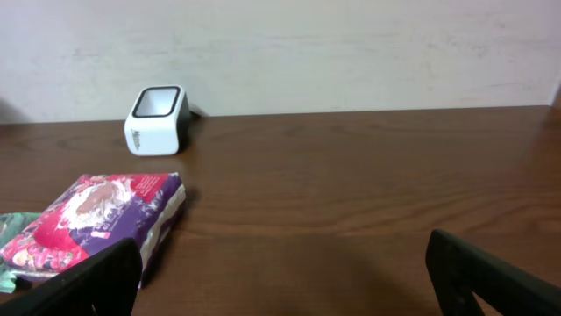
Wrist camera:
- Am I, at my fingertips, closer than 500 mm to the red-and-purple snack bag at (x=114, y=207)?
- yes
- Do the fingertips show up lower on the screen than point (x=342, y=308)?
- no
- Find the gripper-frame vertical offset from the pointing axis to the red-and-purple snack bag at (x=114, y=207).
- down: 87 mm
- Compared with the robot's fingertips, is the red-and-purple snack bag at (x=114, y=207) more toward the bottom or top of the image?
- top
